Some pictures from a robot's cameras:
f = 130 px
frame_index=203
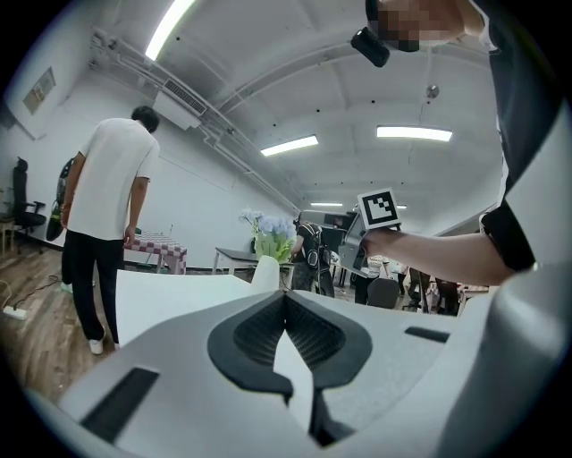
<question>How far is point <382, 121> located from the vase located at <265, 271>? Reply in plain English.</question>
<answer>My estimate is 3.30 meters.</answer>
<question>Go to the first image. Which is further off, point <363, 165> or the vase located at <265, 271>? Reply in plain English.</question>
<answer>The farther one is point <363, 165>.</answer>
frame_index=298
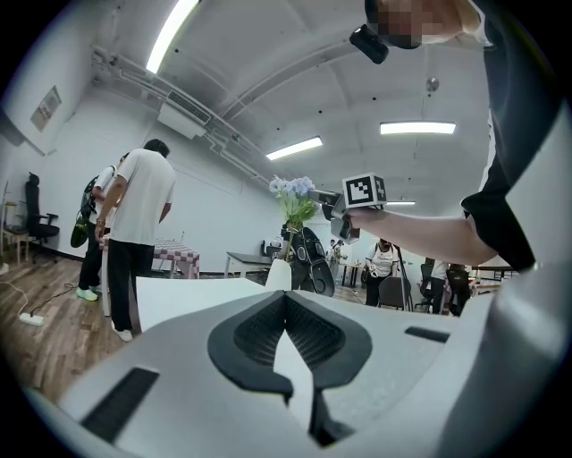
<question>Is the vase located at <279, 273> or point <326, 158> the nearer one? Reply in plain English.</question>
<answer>Looks like the vase located at <279, 273>.</answer>
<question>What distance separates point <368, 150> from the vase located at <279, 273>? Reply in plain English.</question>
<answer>Close to 3.84 meters.</answer>
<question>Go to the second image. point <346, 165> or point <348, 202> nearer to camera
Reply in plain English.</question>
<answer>Point <348, 202>, it seems.</answer>
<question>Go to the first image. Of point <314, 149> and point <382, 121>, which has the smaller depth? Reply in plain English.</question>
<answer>It looks like point <382, 121> is nearer.</answer>
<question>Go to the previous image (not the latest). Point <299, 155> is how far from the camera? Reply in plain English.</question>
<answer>The camera is 3.63 meters from point <299, 155>.</answer>
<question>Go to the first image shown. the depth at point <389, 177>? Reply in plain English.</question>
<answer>It's roughly 3.45 meters from the lens.</answer>
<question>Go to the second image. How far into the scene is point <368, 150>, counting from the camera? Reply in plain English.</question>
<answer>2.80 meters or so.</answer>
